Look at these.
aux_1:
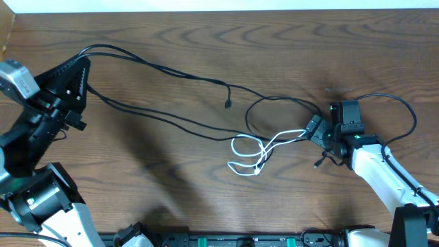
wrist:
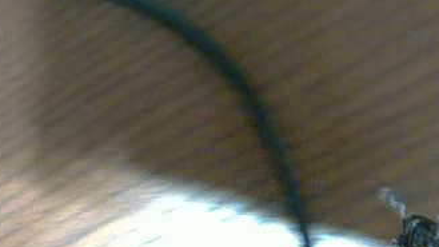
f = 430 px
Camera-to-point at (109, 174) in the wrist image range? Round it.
13 cm
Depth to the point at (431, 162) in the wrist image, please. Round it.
12 cm
